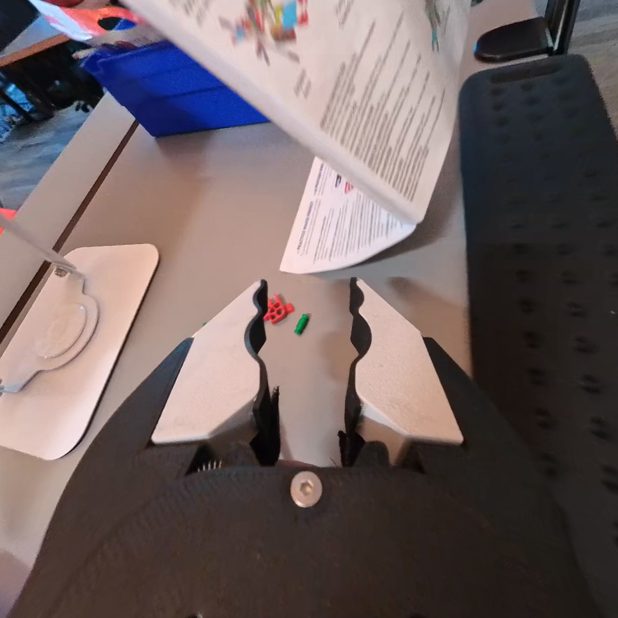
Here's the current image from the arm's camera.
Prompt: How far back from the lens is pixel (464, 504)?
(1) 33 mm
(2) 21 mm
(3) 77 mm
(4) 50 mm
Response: (4)

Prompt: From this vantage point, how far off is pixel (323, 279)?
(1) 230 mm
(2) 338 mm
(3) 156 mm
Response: (1)

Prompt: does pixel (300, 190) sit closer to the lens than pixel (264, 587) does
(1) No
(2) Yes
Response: (1)

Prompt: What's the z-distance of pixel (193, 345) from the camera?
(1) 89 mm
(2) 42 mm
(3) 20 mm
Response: (1)

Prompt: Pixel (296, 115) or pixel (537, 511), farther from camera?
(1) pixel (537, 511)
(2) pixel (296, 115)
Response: (2)

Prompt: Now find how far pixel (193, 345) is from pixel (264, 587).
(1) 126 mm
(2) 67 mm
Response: (2)

